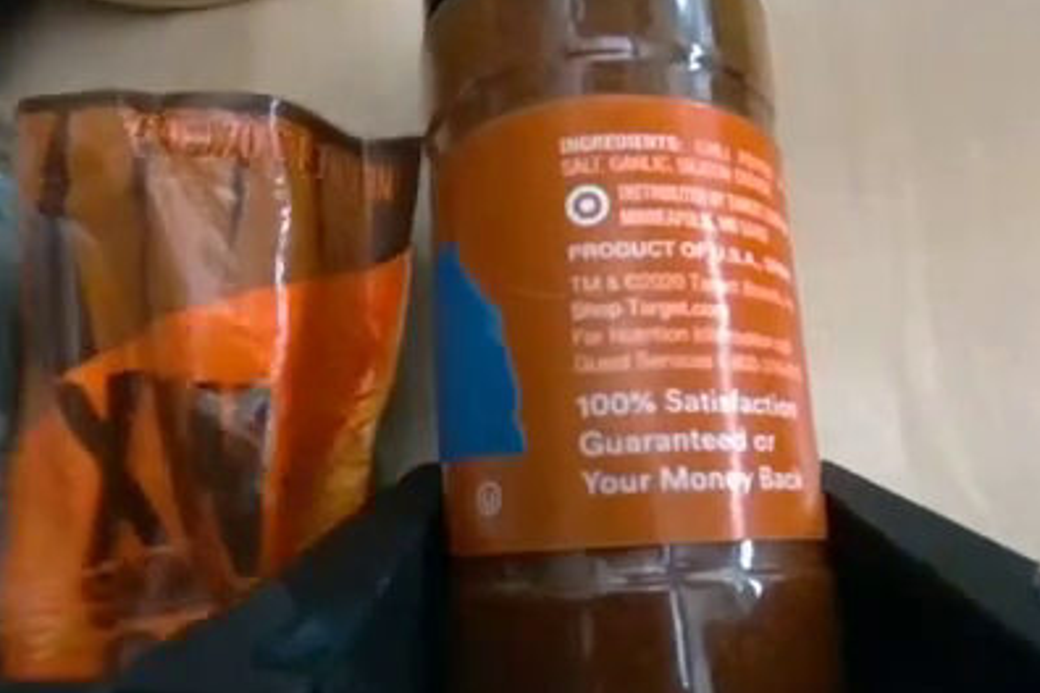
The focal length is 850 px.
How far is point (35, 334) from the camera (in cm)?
10.3
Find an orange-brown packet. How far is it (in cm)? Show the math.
Position in the image: (203, 384)
Opposite edges: (22, 382), (387, 395)
Size in pixels = √((387 − 22)² + (395 − 382)²) = 365 px
Actual size ≈ 4.5 cm
Depth = focal length × actual size / size in pixels = 850 × 4.5 / 365 = 10.5 cm
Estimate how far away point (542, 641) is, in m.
0.08
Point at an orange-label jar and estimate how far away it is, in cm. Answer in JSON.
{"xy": [621, 303], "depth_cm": 8.5}
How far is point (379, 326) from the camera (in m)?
0.11
